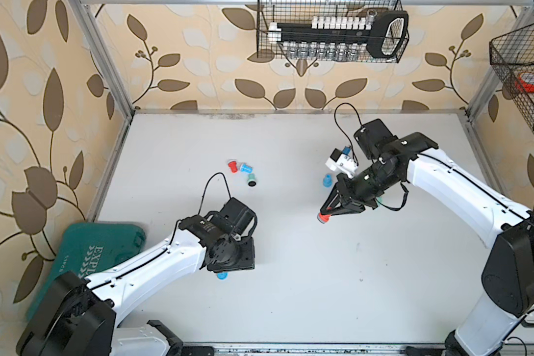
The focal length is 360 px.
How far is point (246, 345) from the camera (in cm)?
78.7
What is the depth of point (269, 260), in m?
0.965
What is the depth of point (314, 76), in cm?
114.5
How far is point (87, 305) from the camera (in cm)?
46.0
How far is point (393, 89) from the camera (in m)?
1.191
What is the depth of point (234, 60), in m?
1.102
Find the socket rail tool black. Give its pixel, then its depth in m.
(385, 32), 0.845 m
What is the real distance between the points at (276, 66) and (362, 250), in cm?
59.6
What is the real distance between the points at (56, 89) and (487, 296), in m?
1.005
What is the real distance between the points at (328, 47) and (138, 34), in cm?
55.7
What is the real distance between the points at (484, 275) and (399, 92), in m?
0.785
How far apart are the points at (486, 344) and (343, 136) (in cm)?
45.9
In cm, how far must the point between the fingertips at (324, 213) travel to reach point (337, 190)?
6.9
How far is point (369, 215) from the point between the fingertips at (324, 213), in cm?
9.6
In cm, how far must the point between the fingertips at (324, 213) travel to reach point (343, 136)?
17.8
